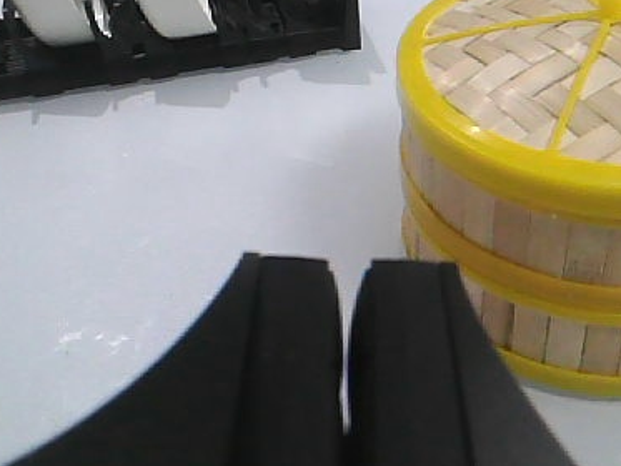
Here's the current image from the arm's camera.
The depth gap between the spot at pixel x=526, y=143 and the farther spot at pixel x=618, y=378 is 56mm.
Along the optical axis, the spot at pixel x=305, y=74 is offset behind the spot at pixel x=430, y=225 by 246mm.
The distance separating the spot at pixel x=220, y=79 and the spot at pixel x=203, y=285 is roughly 236mm.
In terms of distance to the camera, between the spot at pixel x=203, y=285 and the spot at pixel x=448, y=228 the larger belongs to the spot at pixel x=203, y=285.
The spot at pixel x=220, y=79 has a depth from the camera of 683mm.
